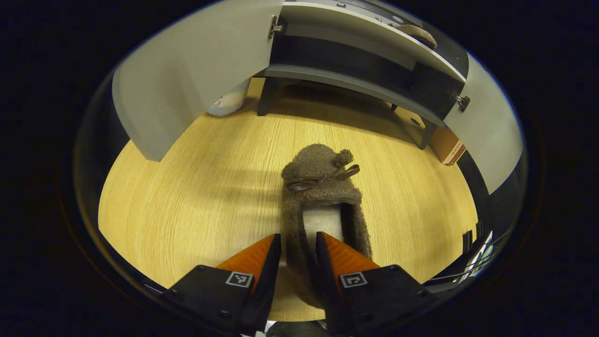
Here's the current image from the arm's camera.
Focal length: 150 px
What depth would a depth sensor at the camera report for pixel (234, 120)? (in meters) Format: JSON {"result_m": 0.294}
Estimate how far from the lens pixel (271, 81) is. (in meters) Format: JSON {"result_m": 0.238}
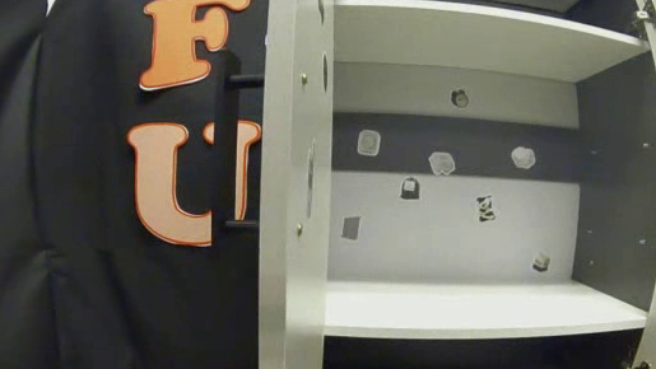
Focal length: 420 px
What depth would a depth sensor at the camera report for pixel (124, 38)? (in meters) Format: JSON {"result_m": 0.917}
Estimate how far from the lens pixel (176, 289) is. (in meters) Format: JSON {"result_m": 0.899}
